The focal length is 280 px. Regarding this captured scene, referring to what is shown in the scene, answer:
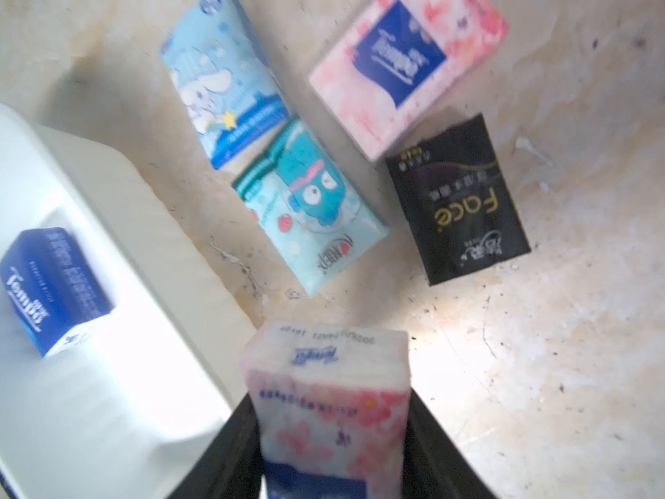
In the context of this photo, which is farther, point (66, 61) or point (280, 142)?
point (66, 61)

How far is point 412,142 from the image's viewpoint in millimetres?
149

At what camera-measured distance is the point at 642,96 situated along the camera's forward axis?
0.416 ft

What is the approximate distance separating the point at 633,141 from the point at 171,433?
32.6 cm

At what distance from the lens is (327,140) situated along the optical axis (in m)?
0.160

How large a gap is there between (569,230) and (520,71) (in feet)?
0.244

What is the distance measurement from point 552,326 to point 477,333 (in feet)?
0.111

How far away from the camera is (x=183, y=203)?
18.5cm

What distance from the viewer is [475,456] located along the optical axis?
0.162 metres

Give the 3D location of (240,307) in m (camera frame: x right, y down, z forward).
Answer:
(-0.061, 0.035, 0.184)

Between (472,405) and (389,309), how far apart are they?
65mm

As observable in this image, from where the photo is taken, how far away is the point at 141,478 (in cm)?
19.5

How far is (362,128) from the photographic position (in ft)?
0.423

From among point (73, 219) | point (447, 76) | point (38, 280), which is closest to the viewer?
point (447, 76)

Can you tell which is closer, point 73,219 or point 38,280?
point 38,280

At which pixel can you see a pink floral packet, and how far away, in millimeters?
(326,375), 68 millimeters

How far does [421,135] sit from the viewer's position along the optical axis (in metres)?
0.148

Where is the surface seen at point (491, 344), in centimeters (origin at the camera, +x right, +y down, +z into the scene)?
(8.4, 4.7, 15.3)
